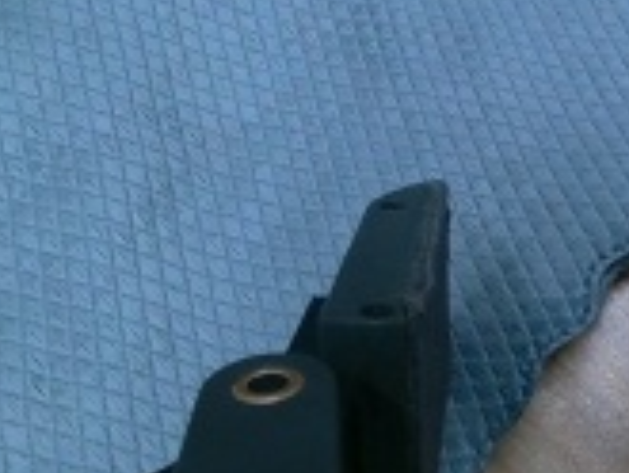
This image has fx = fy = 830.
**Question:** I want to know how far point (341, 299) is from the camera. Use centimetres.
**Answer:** 7.5

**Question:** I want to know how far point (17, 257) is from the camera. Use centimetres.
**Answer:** 11.2

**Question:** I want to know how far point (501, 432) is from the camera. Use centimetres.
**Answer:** 10.0

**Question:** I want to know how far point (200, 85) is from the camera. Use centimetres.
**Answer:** 12.4

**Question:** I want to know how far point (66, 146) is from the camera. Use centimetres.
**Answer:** 12.0

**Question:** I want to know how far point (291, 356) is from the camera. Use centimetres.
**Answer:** 7.4

